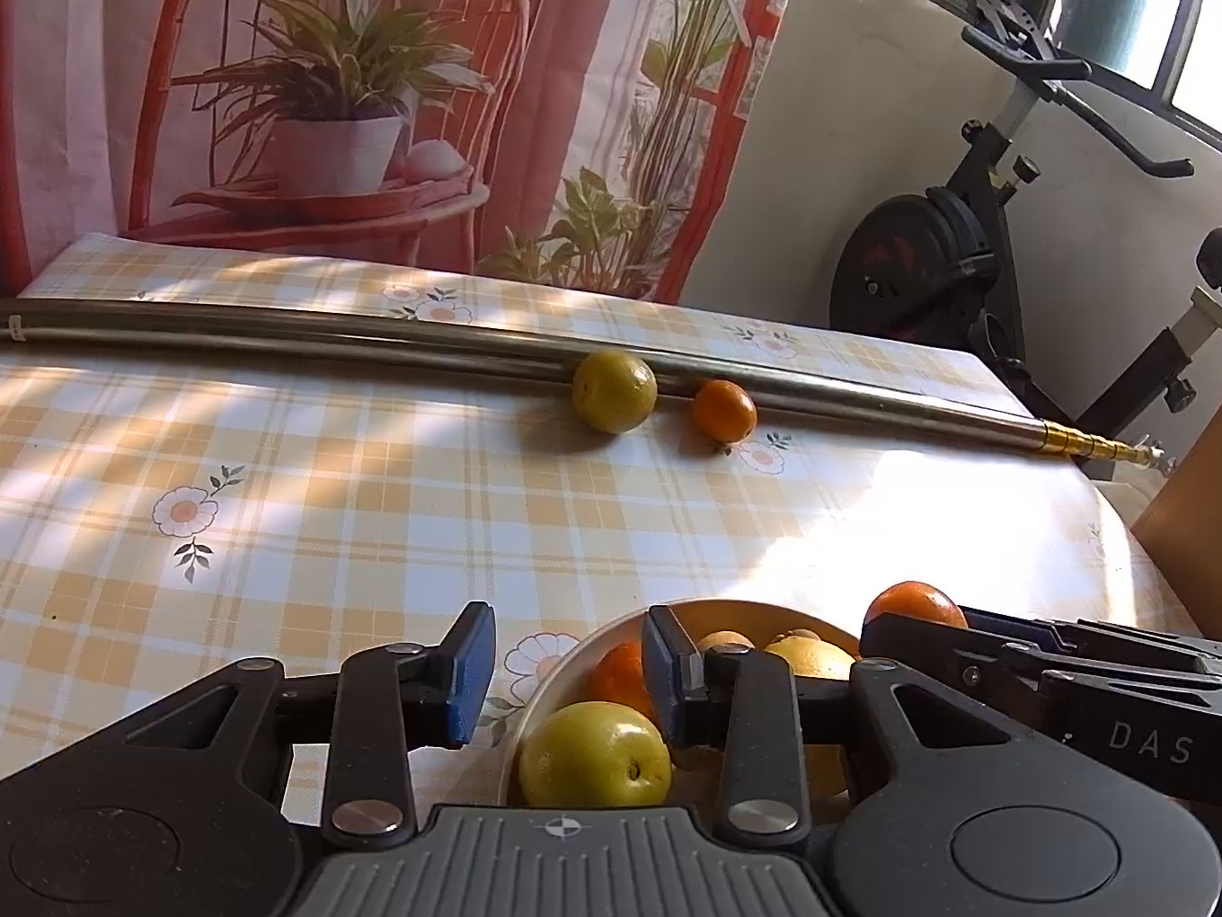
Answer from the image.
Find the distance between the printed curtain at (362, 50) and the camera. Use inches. About 21.2 in.
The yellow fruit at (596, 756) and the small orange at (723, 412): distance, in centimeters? Approximately 25.0 cm.
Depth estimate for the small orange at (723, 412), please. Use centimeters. That's 39.0 cm.
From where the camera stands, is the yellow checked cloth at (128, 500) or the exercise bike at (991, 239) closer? The yellow checked cloth sits closer.
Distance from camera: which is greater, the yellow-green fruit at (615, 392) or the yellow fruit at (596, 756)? The yellow-green fruit is more distant.
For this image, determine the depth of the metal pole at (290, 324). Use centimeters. The camera is 35.7 cm from the metal pole at (290, 324).
